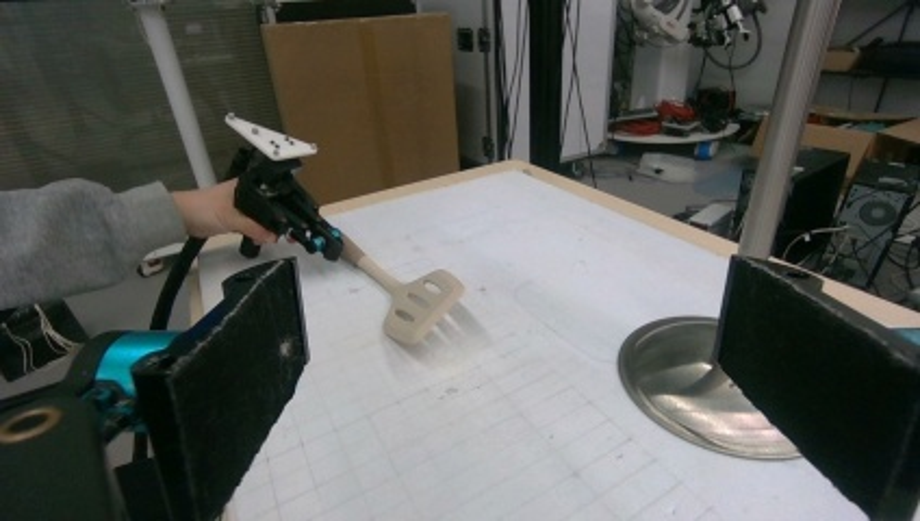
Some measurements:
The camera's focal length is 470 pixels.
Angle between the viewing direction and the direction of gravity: 63°
